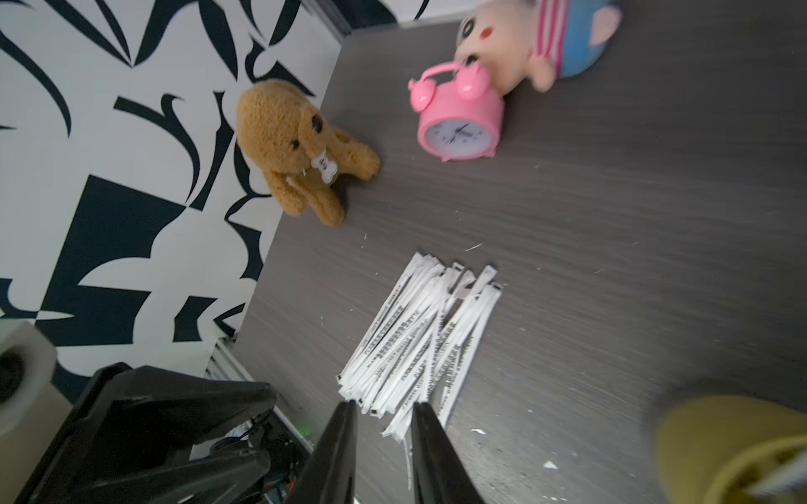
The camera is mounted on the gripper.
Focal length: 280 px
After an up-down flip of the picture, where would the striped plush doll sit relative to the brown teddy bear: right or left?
right
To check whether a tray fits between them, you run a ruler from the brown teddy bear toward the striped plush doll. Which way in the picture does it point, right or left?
right
